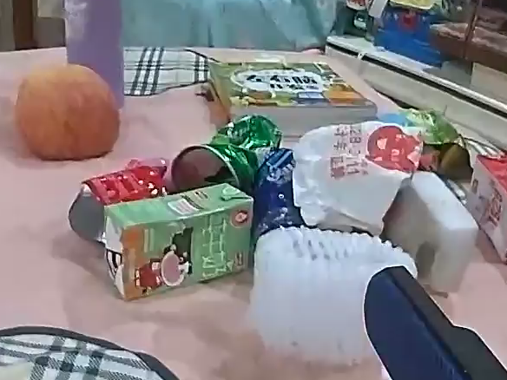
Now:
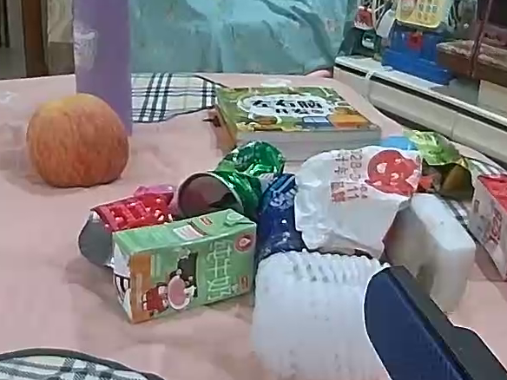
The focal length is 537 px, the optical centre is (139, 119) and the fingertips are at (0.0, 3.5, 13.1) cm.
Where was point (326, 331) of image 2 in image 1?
[325, 310]
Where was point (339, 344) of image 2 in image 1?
[340, 324]
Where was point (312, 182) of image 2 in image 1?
[311, 157]
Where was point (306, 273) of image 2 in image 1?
[306, 250]
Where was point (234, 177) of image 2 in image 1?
[230, 150]
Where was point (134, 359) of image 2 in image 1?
[126, 337]
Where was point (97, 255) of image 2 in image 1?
[88, 229]
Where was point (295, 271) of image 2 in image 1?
[295, 248]
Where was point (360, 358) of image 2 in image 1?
[362, 338]
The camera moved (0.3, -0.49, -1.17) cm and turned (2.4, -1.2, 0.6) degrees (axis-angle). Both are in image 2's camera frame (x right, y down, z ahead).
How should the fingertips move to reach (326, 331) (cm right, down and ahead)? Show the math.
Match in image 1: (325, 310)
Lens distortion: large, but it has little effect on this depth
With the camera's turn undone = (325, 310) rotated by (-2.4, 1.2, -0.6) degrees = (343, 335)
Shift in x = 343 − 326 = 17 px
Pixels from centre = 343 − 139 = 204 px
Depth = (focal length × move right − pixels from centre × move ahead) ÷ shift = (537 × 0.3 − 204 × (-1.17)) ÷ 17 = (161.1 − (-238.68)) ÷ 17 = 399.78 ÷ 17 = 23.5 cm
Right of the camera ≈ 9.1 cm
Down from the camera ≈ 10.3 cm
Offset = (right, down, depth) − fingertips = (9.1, 10.3, 23.5) − (0.0, 3.5, 13.1) = (9.1, 6.8, 10.4) cm
Between the fingers? no
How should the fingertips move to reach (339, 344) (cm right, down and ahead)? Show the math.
Match in image 1: (340, 324)
Lens distortion: too large to triangulate
Depth by eye ≈ 22.8 cm
Right of the camera ≈ 9.6 cm
Down from the camera ≈ 10.8 cm
Offset = (right, down, depth) − fingertips = (9.6, 10.8, 22.8) − (0.0, 3.5, 13.1) = (9.6, 7.3, 9.7) cm
Between the fingers? no
